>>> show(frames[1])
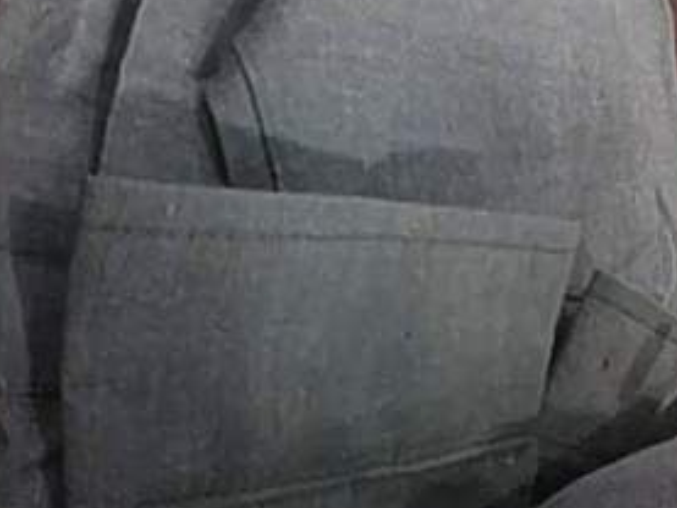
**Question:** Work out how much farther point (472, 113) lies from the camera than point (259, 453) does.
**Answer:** Close to 2.4 inches.

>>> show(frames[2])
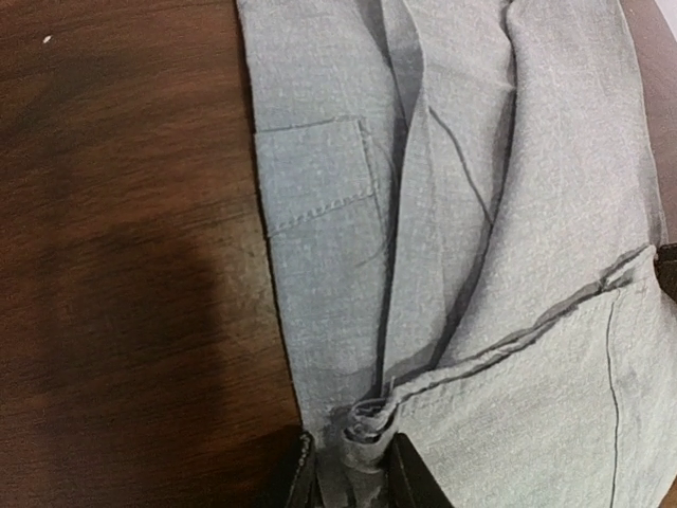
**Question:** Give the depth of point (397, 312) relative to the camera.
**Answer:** That's 3.9 inches.

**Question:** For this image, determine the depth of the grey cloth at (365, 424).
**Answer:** Somewhere near 3.6 inches.

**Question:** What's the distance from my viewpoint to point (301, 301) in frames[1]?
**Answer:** Its depth is about 5.2 inches.

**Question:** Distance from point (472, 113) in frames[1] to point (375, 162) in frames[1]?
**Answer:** Somewhere around 1.5 inches.

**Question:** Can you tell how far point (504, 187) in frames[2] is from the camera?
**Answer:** I'd say 4.6 inches.

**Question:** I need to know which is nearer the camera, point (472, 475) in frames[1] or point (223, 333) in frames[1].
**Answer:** Point (223, 333) in frames[1] is in front.

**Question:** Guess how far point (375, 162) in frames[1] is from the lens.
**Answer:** I'd estimate 6.6 inches.

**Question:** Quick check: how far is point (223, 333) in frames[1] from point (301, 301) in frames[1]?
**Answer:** It's about 0.6 inches.

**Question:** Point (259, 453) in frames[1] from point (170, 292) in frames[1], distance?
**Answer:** Looks like 1.3 inches.

